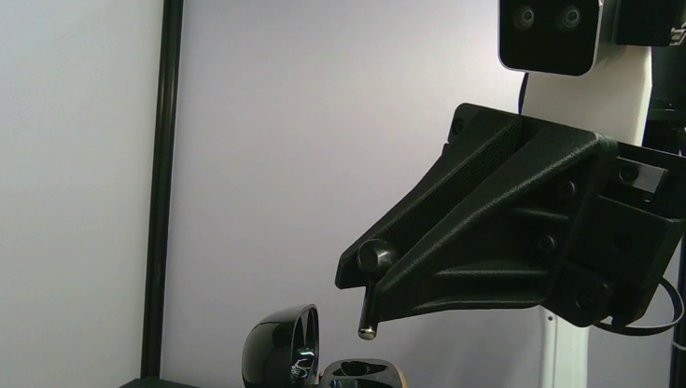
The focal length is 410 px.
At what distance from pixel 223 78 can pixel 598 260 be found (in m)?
0.873

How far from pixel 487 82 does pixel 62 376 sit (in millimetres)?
925

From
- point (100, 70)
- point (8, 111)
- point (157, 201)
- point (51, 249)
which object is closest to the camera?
point (8, 111)

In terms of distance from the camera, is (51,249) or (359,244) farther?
(51,249)

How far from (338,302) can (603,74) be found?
71.0 centimetres

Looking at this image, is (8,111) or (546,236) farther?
(8,111)

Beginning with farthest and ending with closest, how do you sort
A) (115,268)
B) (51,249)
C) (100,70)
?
1. (115,268)
2. (100,70)
3. (51,249)

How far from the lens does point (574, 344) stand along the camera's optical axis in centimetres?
42.8

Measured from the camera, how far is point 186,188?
2.979 ft

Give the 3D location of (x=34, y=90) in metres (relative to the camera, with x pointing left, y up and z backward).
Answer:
(0.476, 0.159, -0.645)

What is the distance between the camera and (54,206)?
68.8cm

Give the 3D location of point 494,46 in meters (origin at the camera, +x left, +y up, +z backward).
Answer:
(-0.279, 0.272, -0.740)

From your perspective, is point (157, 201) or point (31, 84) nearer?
point (31, 84)

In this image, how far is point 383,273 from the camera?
0.124 metres

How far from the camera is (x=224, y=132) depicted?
2.911ft

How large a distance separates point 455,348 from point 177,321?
1.953 feet

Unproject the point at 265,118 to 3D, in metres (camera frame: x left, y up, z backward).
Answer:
(0.161, 0.157, -0.862)

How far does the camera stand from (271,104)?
86.0 centimetres

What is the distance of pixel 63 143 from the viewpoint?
0.698 meters

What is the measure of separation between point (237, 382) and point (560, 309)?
2.774ft

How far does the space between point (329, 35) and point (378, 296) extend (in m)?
0.794

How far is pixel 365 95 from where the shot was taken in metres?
0.805

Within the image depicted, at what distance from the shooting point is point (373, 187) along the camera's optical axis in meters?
0.791
